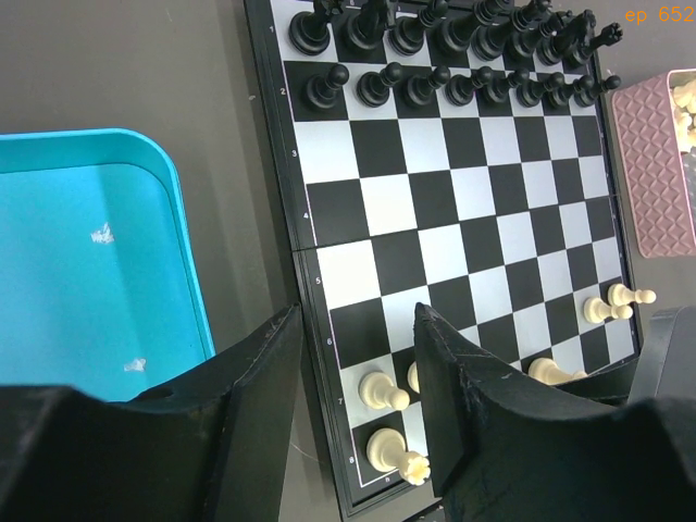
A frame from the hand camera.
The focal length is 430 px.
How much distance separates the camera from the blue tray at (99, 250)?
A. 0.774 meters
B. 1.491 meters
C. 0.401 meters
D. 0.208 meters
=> D. 0.208 meters
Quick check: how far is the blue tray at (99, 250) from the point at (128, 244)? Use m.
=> 0.013 meters.
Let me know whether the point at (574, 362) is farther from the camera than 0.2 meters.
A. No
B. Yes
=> B. Yes
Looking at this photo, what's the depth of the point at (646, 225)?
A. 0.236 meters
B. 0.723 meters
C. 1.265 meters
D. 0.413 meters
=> D. 0.413 meters
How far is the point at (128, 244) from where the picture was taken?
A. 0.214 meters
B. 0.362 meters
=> A. 0.214 meters
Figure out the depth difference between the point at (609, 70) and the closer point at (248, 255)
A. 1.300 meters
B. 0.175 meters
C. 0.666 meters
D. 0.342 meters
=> B. 0.175 meters
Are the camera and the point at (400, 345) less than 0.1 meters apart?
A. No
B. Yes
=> A. No
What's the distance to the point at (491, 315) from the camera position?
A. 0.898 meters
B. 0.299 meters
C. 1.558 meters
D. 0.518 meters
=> B. 0.299 meters
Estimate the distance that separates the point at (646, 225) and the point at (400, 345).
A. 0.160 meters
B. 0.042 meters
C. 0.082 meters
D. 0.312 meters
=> D. 0.312 meters
